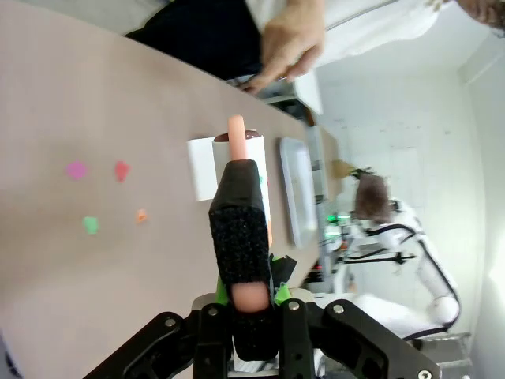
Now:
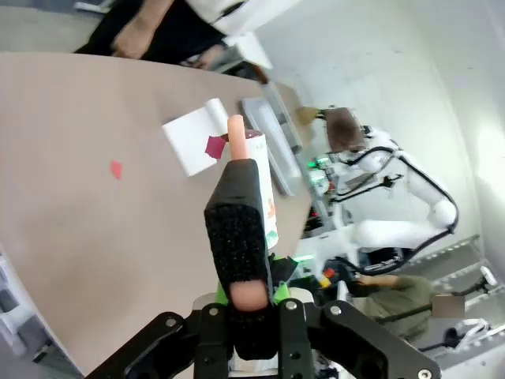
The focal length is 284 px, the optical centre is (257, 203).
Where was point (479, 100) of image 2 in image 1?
out of view
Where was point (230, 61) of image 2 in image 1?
[283, 94]
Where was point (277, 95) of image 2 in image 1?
[318, 141]
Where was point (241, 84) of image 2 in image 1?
[284, 121]
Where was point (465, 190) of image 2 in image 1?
[471, 287]
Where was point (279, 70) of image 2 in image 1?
[328, 118]
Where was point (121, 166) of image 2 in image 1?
[128, 170]
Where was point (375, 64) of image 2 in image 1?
[422, 139]
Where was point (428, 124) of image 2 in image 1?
[455, 212]
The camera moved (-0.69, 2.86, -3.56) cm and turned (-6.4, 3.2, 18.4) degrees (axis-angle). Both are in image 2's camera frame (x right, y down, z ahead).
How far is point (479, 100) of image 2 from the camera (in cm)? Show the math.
In image 1: out of view, so can't triangulate
Estimated depth ≈ 223.4 cm
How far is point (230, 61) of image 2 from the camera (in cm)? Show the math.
In image 1: (283, 94)
Lens distortion: too large to triangulate
Estimated depth ≈ 155.7 cm
